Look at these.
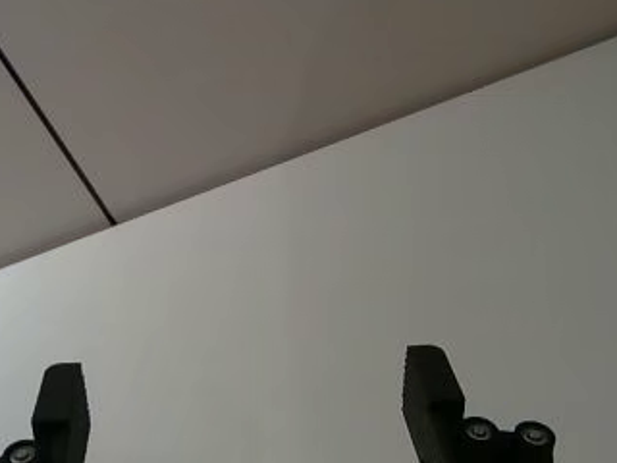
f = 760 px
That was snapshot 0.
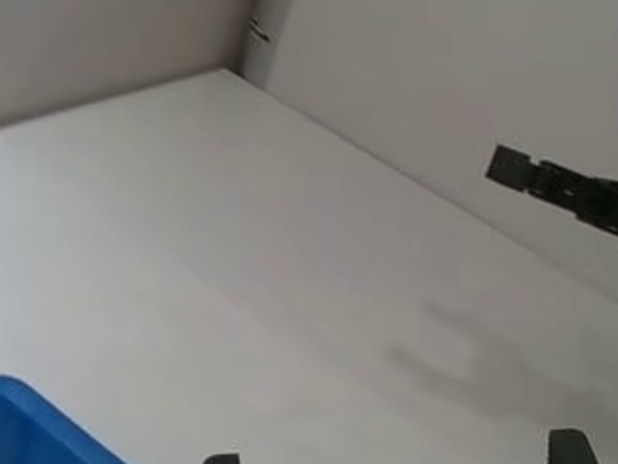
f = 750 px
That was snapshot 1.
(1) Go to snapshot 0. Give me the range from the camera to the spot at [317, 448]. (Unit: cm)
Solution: 35.3
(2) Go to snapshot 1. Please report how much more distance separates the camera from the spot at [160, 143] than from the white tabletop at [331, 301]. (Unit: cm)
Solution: 9.9
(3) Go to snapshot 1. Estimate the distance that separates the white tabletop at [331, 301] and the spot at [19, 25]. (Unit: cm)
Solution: 29.0
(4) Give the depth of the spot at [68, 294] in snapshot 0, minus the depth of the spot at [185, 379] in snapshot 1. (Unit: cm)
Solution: 7.8
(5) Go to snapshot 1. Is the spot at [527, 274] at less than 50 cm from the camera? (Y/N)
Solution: N
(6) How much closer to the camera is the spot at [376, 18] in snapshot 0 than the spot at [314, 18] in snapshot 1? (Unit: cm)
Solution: 24.2
